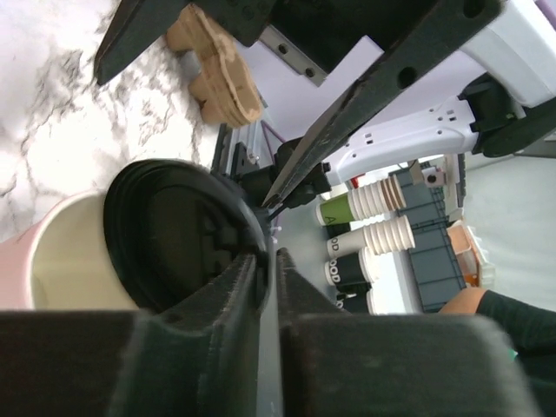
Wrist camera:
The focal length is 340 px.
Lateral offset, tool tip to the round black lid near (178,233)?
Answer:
1.7 inches left
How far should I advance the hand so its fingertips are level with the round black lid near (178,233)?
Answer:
0.7 inches
